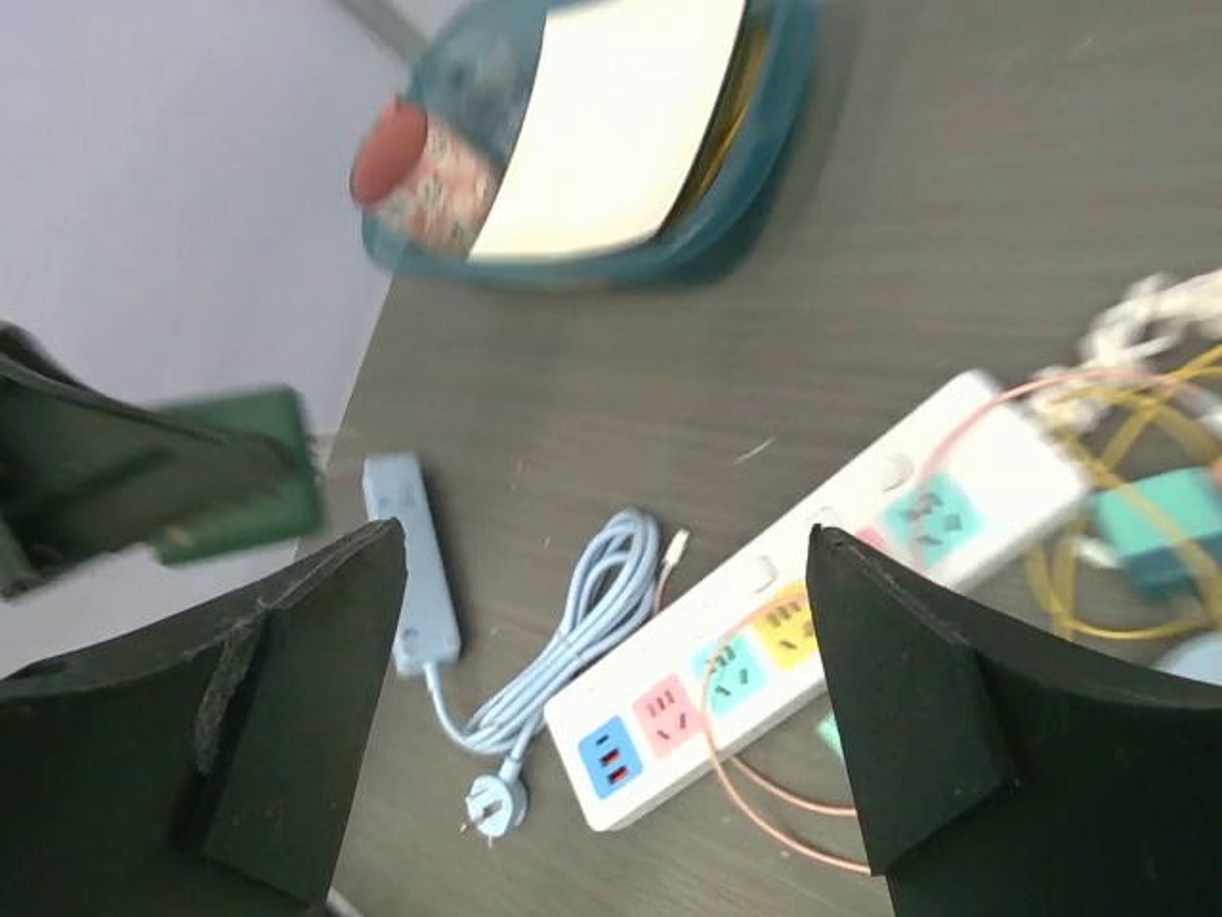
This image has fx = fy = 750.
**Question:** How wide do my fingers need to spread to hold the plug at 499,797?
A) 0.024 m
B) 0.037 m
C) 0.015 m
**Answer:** B

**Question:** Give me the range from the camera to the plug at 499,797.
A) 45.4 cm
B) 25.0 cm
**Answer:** A

